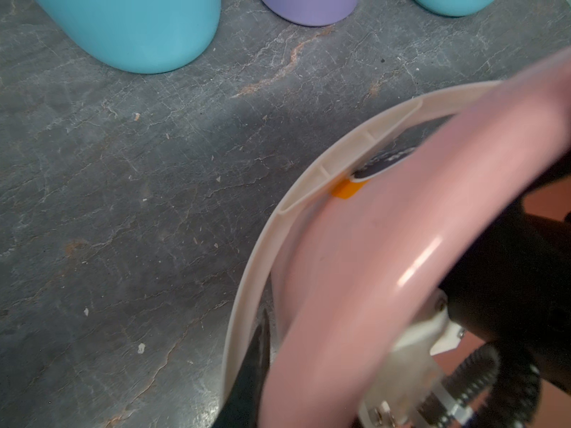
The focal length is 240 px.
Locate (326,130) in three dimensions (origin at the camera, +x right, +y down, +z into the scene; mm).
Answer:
(50, -97, 291)

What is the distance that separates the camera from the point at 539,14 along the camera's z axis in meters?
0.394

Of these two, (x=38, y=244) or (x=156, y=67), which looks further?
(x=156, y=67)

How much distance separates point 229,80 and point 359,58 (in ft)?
0.583

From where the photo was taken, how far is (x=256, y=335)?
0.086 m

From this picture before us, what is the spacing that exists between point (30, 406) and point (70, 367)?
3.6cm

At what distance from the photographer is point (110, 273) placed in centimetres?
23.0

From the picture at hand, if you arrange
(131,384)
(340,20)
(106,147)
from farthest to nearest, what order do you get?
(340,20) → (106,147) → (131,384)

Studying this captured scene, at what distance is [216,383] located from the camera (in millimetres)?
225

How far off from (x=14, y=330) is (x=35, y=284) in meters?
0.037

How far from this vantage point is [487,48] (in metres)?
0.359

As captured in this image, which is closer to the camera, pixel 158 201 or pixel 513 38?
pixel 158 201

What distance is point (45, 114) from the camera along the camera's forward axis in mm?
249

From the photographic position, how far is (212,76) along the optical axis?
0.931ft

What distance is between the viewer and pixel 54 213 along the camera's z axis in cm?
23.3

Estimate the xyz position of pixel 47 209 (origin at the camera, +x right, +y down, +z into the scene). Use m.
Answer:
(-0.232, -0.005, 0.233)

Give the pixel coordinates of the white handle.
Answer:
(297, 200)

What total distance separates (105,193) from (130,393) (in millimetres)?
178
